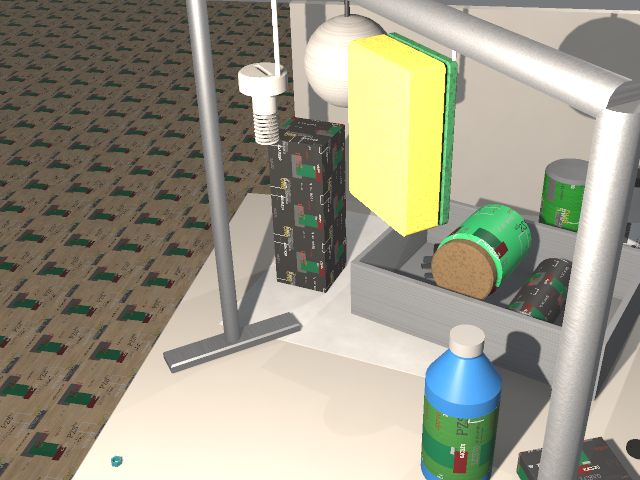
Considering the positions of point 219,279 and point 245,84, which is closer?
point 245,84

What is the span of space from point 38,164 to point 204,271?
2.637m

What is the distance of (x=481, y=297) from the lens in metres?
0.913

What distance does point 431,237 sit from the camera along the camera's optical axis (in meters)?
1.113

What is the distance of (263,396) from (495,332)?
26.2 centimetres

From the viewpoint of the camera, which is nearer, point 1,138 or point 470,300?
point 470,300

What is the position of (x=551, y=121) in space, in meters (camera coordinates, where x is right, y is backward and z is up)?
(0.425, -1.472, 0.217)

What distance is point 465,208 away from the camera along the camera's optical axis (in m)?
1.060

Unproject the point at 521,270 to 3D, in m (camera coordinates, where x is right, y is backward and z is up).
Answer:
(0.265, -1.054, -0.040)

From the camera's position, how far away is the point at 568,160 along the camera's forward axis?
3.573 ft

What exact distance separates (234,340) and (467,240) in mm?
290

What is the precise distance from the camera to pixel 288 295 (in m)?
1.026

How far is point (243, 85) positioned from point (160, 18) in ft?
16.419

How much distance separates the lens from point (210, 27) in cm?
511.4

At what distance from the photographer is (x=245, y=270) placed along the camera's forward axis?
1081 millimetres

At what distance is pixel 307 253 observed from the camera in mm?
1007

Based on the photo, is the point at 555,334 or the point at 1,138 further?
the point at 1,138
